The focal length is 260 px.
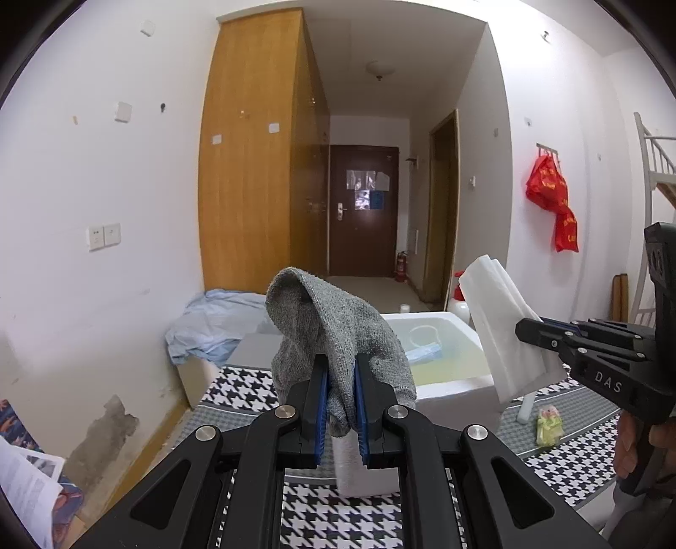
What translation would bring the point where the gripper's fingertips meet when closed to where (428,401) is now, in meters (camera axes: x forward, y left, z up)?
(0.055, -0.070, -0.051)

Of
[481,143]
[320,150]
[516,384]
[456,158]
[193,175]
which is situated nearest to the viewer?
[516,384]

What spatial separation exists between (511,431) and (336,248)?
3.773 metres

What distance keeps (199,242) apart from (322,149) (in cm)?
196.2

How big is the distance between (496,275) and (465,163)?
2043 mm

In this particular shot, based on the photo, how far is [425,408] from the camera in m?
0.186

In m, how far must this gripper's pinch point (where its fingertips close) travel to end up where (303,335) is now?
0.023

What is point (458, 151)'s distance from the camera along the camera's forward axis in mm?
1819

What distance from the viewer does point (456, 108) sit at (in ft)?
5.522

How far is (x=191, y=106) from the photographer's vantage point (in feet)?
3.373

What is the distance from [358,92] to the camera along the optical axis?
2.469m

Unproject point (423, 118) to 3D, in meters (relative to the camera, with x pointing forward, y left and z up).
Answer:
(2.588, -1.047, 2.199)

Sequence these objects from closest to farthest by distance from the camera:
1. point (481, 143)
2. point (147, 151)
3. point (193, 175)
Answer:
point (147, 151) < point (193, 175) < point (481, 143)

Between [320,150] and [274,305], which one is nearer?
[274,305]

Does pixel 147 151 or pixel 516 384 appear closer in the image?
pixel 516 384

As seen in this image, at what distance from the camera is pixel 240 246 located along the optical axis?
1440 millimetres

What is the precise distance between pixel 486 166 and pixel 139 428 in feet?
8.208

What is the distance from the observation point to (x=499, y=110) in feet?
3.576

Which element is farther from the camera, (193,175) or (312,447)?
(193,175)

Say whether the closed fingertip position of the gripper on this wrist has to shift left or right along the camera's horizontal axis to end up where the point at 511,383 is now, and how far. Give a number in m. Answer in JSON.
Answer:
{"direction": "right", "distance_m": 0.136}

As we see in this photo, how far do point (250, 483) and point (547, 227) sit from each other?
5.947 feet

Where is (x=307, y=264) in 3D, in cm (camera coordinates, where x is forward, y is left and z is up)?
(211.3, 26.8, 23.6)

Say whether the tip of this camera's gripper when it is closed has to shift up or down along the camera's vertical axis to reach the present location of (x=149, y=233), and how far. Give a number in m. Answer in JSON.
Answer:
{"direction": "up", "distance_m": 0.317}

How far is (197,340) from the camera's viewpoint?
42.30 inches

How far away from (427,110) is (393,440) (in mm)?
3421

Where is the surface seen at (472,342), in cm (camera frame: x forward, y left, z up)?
(27.2, -15.4, -5.7)

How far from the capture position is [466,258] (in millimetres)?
1859
